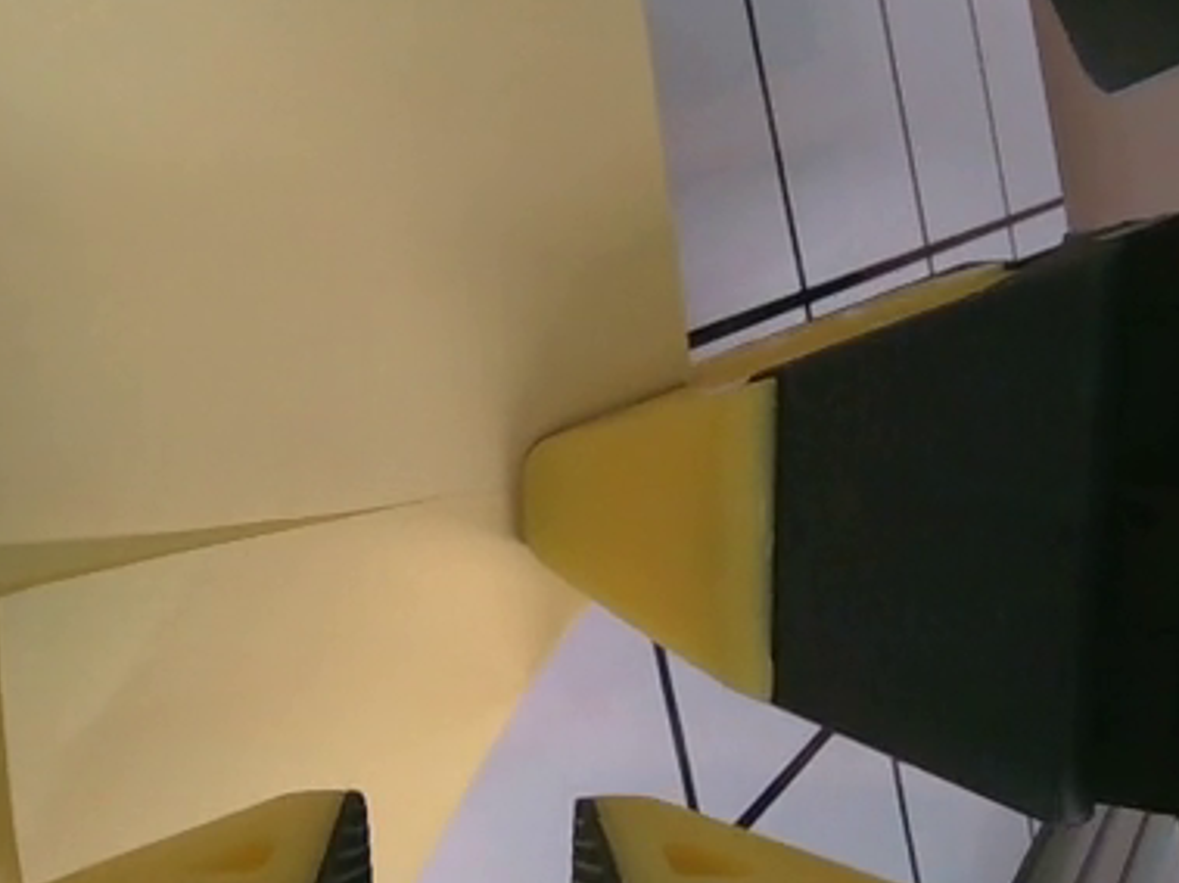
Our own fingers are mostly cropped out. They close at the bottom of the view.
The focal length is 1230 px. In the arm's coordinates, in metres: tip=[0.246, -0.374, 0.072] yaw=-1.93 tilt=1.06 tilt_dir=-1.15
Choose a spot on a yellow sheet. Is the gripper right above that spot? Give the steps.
Yellow sheet: pixel (250, 38)
Spot straight below the gripper: (10, 790)
Gap right in the picture ≈ 0.021 m
Gap up in the picture ≈ 0.094 m
Picture right, in the arm's axes = (cos(yaw), sin(yaw)) = (cos(-1.93), sin(-1.93)) = (-0.352, -0.936)
Picture up, in the arm's axes = (-sin(yaw), cos(yaw)) = (0.936, -0.352)
Move = gap right * picture right + gap up * picture up = 0.021 * (-0.352, -0.936) + 0.094 * (0.936, -0.352) = (0.081, -0.053) m
Goal = tip + move = (0.246, -0.374) + (0.081, -0.053) = (0.327, -0.427) m
Distance to move = sqrt(0.081^2 + (-0.053)^2) = 0.097 m
Lined up (within 0.02 m)? 0.097 >= 0.02, so no
